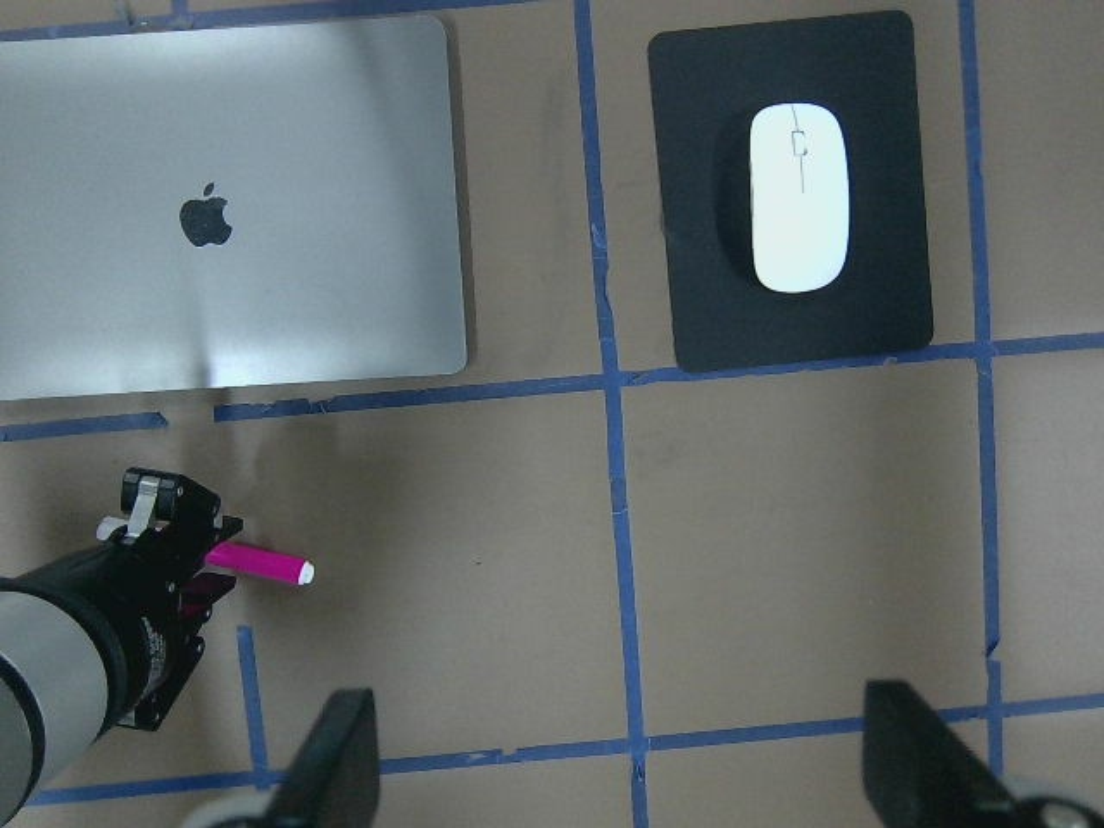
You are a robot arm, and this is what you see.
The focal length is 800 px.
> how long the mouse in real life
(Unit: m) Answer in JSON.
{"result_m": 0.112}
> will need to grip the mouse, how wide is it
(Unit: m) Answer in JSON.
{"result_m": 0.057}
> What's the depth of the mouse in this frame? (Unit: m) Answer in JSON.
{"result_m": 0.475}
